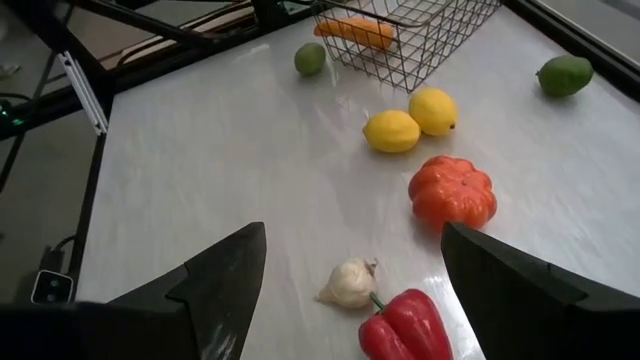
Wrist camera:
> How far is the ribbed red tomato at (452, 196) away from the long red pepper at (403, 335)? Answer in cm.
Straight line: 12.8 cm.
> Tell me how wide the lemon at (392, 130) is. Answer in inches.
Best guess: 2.7 in.
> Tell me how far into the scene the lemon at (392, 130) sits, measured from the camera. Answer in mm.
387 mm.
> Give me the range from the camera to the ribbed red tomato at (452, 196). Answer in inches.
Looks like 11.6 in.
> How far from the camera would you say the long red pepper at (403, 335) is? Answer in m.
Looks like 0.251 m.
